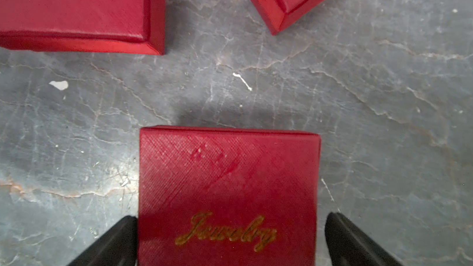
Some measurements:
How long is a straight line from the fingertips to the small red box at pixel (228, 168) in m?
0.029 m
